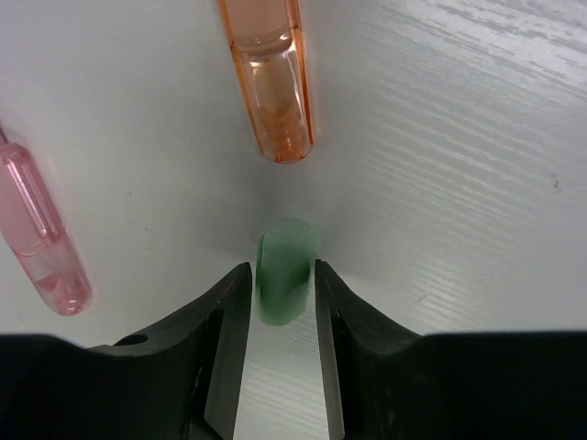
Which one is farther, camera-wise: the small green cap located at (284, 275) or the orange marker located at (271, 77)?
The small green cap.
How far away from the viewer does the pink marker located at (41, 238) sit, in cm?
16.8 cm.
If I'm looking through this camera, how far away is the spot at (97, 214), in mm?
170 mm.
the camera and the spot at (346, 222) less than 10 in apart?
Yes.
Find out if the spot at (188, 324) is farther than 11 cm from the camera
No.
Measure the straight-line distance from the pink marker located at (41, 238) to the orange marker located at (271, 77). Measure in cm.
13.1 cm.
